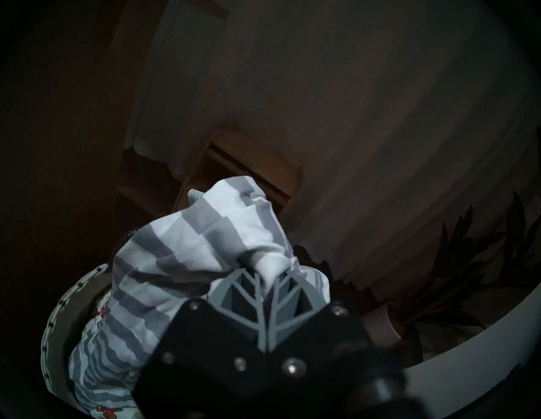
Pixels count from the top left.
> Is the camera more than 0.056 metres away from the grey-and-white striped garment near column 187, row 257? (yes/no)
Yes
